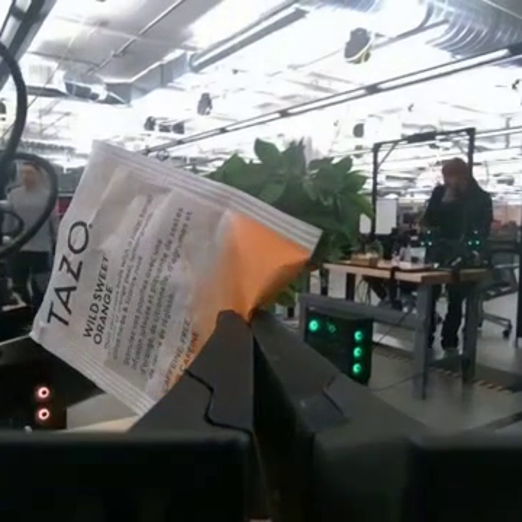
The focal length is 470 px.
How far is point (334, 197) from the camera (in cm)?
48.8
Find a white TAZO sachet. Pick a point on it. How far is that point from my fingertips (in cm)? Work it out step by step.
Where the fingertips would meet: pixel (238, 339), depth ≈ 10.9 cm
White TAZO sachet: pixel (180, 251), depth ≈ 11.5 cm
Ahead = object depth - fingertip depth = 11.5 - 10.9 = 0.6 cm
Right of the fingertips ≈ -1.4 cm
Down from the fingertips ≈ -2.0 cm
Distance = √(ahead² + right² + down²) = √(0.6² + (-1.4)² + (-2.0)²) = 2.5 cm
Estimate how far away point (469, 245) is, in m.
3.464
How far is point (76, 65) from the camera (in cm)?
450.5
